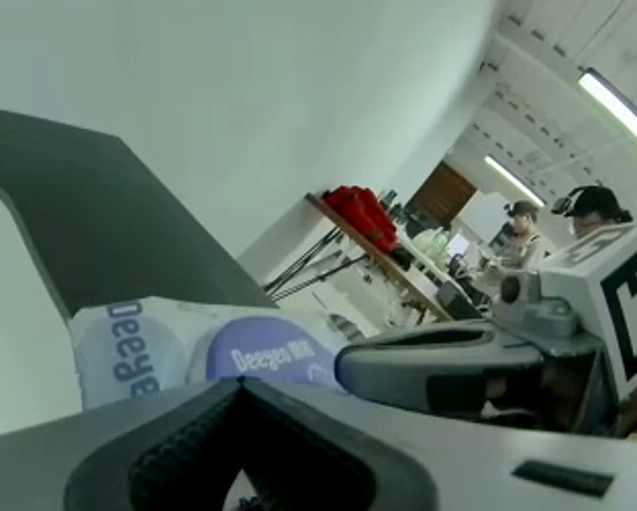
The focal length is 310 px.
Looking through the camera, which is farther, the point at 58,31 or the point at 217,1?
the point at 217,1

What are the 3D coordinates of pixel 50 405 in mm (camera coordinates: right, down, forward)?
(-110, 69, 93)

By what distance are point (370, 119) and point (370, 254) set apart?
52.0cm

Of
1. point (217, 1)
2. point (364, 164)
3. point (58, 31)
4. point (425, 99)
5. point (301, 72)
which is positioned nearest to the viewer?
point (58, 31)

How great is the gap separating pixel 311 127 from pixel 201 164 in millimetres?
396

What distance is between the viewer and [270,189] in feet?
2.871

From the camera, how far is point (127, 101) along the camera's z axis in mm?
301

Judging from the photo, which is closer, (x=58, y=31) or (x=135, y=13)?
(x=58, y=31)

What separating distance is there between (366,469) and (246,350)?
0.355ft

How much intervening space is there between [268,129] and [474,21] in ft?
6.034

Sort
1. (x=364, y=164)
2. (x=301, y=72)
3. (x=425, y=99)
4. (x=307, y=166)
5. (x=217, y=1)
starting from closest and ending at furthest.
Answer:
(x=217, y=1)
(x=301, y=72)
(x=307, y=166)
(x=364, y=164)
(x=425, y=99)

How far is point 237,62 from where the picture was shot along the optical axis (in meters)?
0.416

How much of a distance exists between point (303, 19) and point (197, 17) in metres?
0.243

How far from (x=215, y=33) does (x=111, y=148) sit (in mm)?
214

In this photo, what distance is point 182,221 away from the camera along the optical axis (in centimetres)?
28.3

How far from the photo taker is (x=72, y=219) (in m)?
0.172

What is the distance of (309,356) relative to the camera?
7.58 inches

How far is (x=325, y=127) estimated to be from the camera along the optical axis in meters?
0.891

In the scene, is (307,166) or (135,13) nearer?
(135,13)

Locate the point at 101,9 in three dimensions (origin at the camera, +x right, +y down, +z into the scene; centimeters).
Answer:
(-19.7, -24.5, 19.5)

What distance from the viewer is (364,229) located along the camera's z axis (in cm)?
127.9

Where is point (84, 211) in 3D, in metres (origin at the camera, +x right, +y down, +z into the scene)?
(-0.176, -0.032, 0.188)

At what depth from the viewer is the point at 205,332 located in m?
0.148
